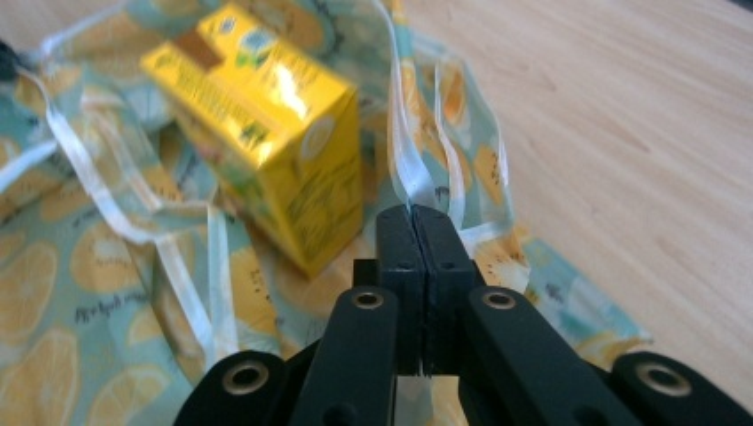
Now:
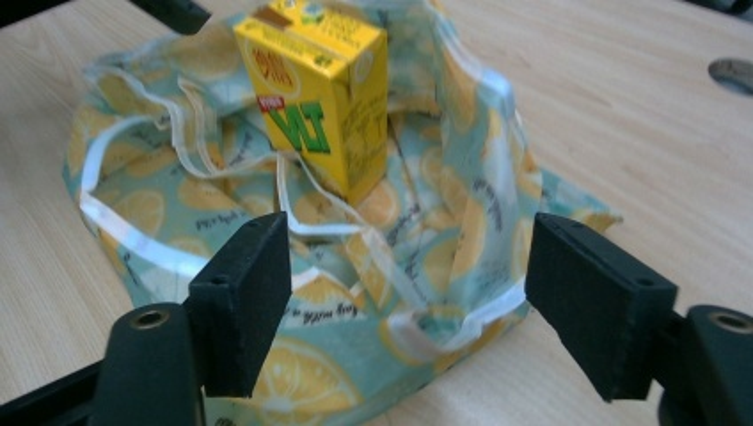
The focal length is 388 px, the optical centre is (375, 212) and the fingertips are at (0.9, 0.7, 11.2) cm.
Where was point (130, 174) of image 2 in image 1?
[40, 214]
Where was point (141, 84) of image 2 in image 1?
[48, 96]
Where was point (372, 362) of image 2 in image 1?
out of view
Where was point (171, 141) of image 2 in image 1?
[81, 183]
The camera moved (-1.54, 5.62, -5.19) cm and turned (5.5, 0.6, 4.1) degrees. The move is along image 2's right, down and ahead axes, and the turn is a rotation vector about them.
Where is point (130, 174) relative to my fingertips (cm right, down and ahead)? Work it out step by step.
Match in image 1: (40, 214)
Lens distortion: small
Corrected for the turn = (40, 214) rotated by (-5.5, -0.6, -4.1) degrees = (32, 276)
Parallax in y = 276 - 174 = 102 px
Pixels from centre = 276 - 212 = 64 px
Depth = (focal length * move down - pixels from centre * move ahead) / parallax = (388 * 5.62 - 64 * (-5.19)) / 102 = (2180.56 - (-332.16)) / 102 = 2512.72 / 102 = 24.6 cm
Right of the camera: about -15.7 cm
Down from the camera: about -2.4 cm
From the fingertips = (right, down, depth) - fingertips = (-15.7, -2.4, 24.6) - (0.9, 0.7, 11.2) = (-16.6, -3.1, 13.4) cm
Between the fingers? no
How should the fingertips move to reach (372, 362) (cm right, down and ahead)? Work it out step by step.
Match in image 1: out of view, so can't triangulate
Depth by eye: about 17.4 cm
Right of the camera = (x - centre x) * depth / focal length = (372 - 375) * 17.4 / 388 = -0.1 cm
Down from the camera = (y - centre y) * depth / focal length = (362 - 212) * 17.4 / 388 = 6.7 cm
From the fingertips = (right, down, depth) - fingertips = (-0.1, 6.7, 17.4) - (0.9, 0.7, 11.2) = (-1.0, 6.0, 6.2) cm
Between the fingers? no
